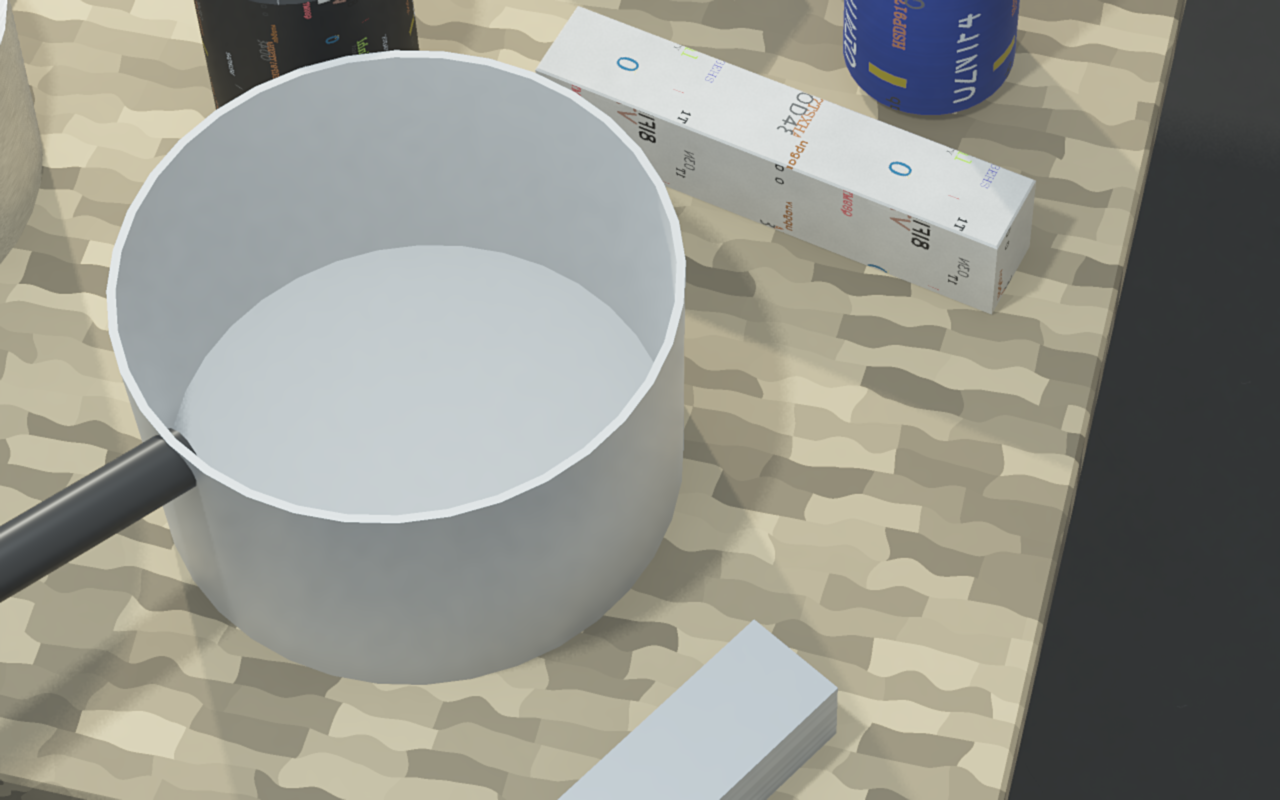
What gripper opening do I need for the box at 803,161, in meters? Reply in plain English.
Answer:
Approximately 0.05 m.
What is the maximum extent of the box at 803,161, in meters? Reply in plain English.
Answer:
Approximately 0.20 m.
